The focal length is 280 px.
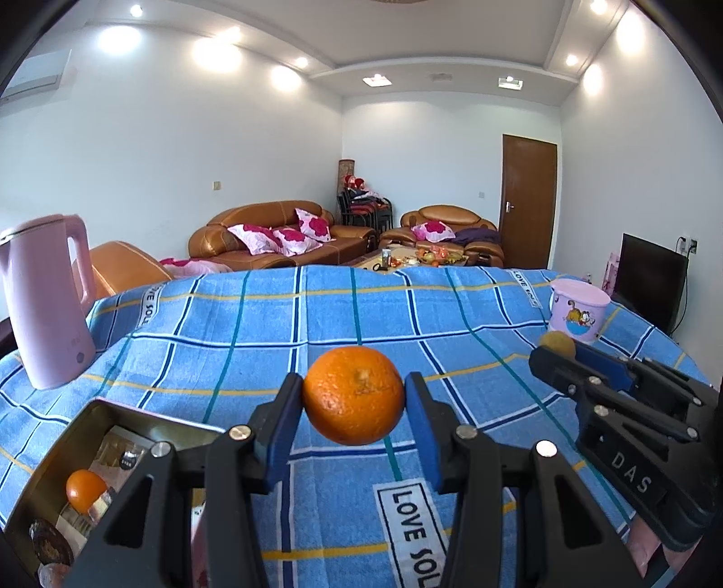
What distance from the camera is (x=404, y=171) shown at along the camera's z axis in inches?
150.15

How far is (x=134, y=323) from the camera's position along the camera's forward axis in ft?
1.024

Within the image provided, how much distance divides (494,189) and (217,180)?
11.825 ft

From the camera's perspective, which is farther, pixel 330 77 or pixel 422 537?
pixel 330 77

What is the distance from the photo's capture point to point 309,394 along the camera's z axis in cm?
10.7

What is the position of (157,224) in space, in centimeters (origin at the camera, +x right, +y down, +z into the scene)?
(-163.6, -71.3, 180.2)

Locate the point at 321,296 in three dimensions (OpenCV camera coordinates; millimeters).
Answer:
(-42, -18, 366)

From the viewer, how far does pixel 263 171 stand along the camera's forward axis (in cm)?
274.9

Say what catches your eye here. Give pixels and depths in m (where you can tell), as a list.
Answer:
- blue checked cloth (253,326): 0.333 m
- orange (354,395): 0.103 m
- metal tin (41,471)

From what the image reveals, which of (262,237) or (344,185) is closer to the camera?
(262,237)

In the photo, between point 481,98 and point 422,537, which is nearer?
point 422,537

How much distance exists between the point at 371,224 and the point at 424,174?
3.847 ft

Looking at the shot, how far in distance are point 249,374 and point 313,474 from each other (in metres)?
0.139

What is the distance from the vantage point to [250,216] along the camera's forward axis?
2.445 m

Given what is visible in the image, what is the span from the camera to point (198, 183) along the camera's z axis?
2.068 metres

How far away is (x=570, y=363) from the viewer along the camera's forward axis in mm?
106

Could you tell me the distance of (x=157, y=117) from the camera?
143.5 centimetres

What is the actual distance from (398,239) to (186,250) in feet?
7.688
